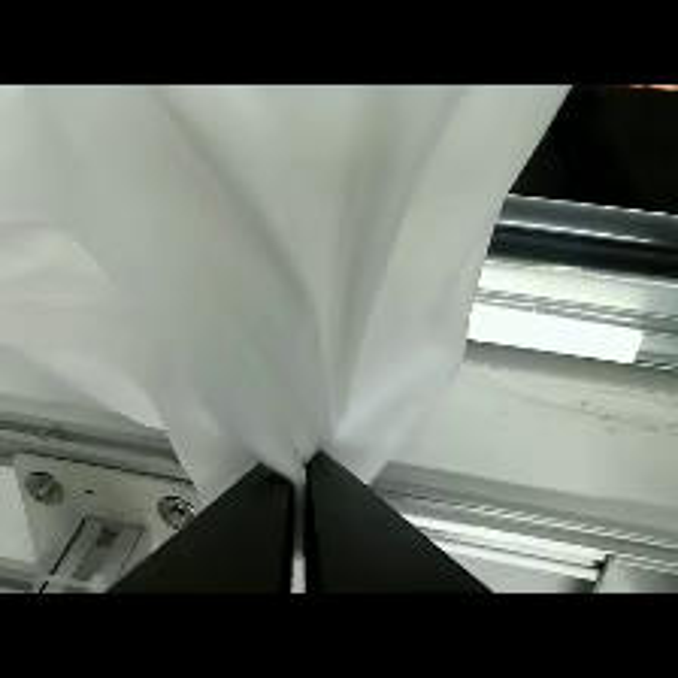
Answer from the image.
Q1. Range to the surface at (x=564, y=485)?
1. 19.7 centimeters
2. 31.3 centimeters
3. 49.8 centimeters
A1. 2

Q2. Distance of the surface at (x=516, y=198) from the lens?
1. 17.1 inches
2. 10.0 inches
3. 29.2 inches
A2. 2

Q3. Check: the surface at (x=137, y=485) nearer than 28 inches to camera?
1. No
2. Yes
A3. 2

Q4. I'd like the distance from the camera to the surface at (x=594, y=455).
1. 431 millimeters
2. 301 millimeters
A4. 2

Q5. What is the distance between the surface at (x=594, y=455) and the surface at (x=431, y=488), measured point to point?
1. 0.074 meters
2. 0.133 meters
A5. 1

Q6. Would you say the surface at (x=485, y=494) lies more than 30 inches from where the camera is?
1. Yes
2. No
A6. 2

